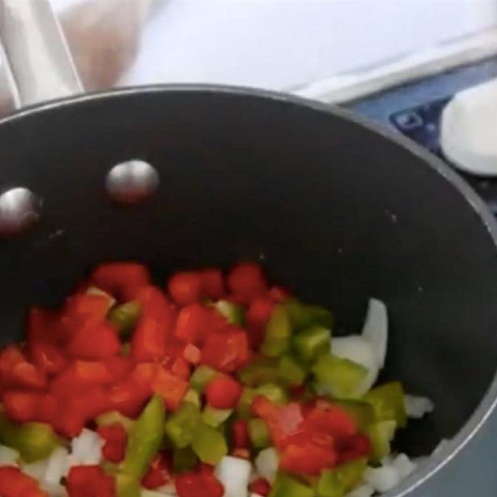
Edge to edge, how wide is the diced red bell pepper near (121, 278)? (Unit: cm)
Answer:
1.1
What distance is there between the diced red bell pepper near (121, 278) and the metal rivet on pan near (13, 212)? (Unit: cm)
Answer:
4.0
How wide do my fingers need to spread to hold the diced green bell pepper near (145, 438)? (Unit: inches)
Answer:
0.3
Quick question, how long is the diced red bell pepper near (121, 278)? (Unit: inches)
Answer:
0.6
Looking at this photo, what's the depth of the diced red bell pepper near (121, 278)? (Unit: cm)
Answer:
57.3
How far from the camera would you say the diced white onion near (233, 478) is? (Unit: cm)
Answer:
52.0
